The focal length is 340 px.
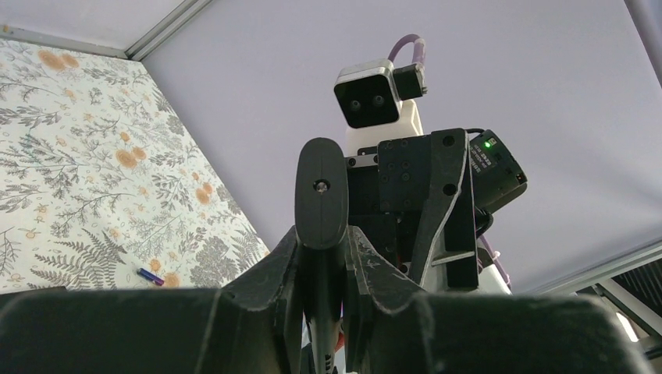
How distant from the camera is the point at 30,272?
38.8 cm

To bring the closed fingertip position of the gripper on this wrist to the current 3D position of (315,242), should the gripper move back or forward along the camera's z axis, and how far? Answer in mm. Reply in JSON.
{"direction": "back", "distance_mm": 62}

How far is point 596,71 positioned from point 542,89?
0.104 meters

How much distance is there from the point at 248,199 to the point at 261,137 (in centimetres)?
16.9

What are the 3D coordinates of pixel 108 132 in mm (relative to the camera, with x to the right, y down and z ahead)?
(-408, -107, 605)

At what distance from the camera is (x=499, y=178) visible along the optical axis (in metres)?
0.270

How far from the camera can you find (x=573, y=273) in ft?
2.646

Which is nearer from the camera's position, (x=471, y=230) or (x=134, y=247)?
(x=471, y=230)

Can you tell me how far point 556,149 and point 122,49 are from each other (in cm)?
103.5

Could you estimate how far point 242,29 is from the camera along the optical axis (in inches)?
30.97

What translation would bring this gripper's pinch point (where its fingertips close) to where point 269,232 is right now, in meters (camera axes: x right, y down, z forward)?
(-0.168, 0.095, 0.760)

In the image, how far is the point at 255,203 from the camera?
35.19 inches

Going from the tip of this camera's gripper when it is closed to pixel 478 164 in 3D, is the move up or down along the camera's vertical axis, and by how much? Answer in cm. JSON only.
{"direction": "up", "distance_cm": 4.0}

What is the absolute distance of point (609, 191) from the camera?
750mm

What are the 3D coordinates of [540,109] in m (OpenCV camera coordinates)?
(0.455, -0.178, 0.728)

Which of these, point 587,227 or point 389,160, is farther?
point 587,227

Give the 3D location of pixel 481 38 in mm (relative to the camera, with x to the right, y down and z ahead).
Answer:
(318, -326, 712)

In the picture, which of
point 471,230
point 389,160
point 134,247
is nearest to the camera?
point 471,230

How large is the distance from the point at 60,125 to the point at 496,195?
627 millimetres

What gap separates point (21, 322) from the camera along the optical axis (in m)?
0.033

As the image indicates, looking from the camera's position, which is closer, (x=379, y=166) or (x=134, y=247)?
(x=379, y=166)

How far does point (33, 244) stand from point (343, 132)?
1.974 feet

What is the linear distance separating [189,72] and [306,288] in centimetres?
87.5

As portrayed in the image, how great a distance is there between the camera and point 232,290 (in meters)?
0.076

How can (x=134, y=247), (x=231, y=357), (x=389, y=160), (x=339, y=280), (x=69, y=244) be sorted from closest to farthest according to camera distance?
(x=231, y=357), (x=339, y=280), (x=389, y=160), (x=69, y=244), (x=134, y=247)

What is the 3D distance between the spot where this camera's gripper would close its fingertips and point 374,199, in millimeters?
104

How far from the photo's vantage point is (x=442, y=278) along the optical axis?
0.197 metres
